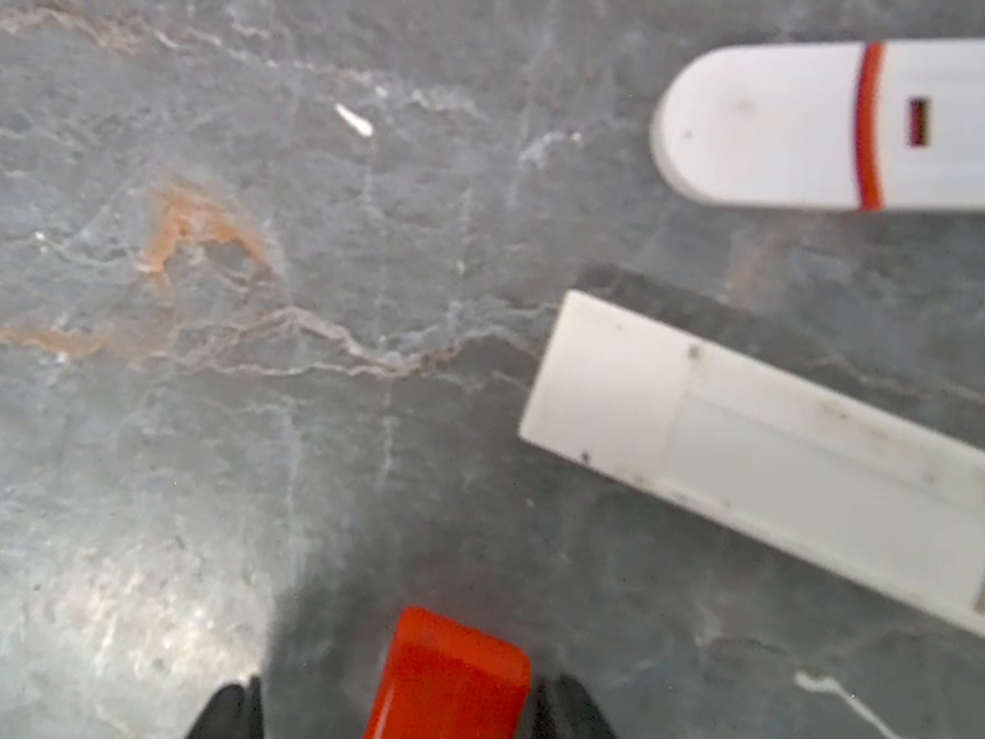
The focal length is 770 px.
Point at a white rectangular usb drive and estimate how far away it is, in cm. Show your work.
Pixel: (776, 457)
Endpoints: (756, 539), (818, 385)
Apparent span = √((818 - 756)² + (539 - 385)²) = 166 px
Physical span ≈ 1.8 cm
Depth = focal length × physical span / apparent span = 770 × 1.8 / 166 = 8.3 cm
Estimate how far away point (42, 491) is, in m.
0.107
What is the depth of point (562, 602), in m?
0.097
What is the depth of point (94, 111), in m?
0.106
